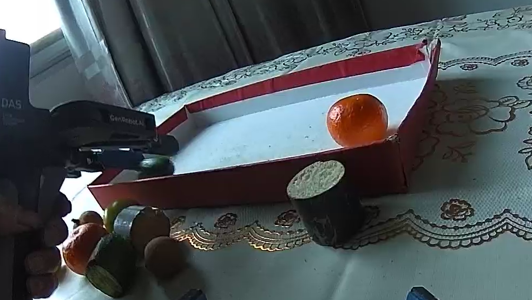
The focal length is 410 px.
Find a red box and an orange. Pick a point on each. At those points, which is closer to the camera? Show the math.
Red box: pixel (222, 127), depth ≈ 46.2 cm
Orange: pixel (358, 120), depth ≈ 26.8 cm
Comparison: 26.8 < 46.2
Answer: orange
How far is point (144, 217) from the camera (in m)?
0.27
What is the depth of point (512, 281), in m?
0.15
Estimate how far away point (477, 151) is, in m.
0.24
